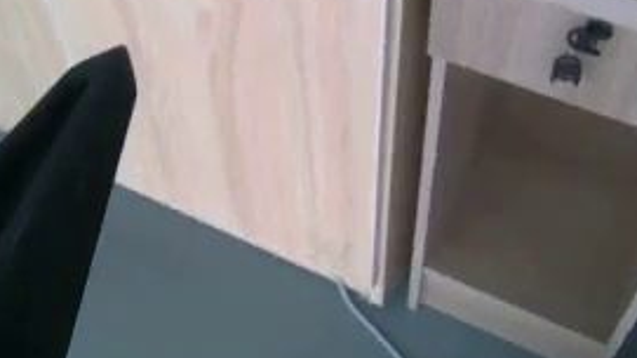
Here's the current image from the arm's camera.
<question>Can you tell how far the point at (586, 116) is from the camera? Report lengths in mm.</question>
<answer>1154 millimetres.</answer>
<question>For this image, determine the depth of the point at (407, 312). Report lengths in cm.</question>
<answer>112.6 centimetres.</answer>
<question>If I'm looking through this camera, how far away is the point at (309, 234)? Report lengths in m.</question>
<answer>1.029 metres.</answer>
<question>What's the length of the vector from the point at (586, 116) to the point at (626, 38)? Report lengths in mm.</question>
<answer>587 millimetres.</answer>
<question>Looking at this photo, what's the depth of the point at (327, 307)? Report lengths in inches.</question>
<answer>44.4 inches.</answer>
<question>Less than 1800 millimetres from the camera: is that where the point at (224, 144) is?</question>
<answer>Yes.</answer>
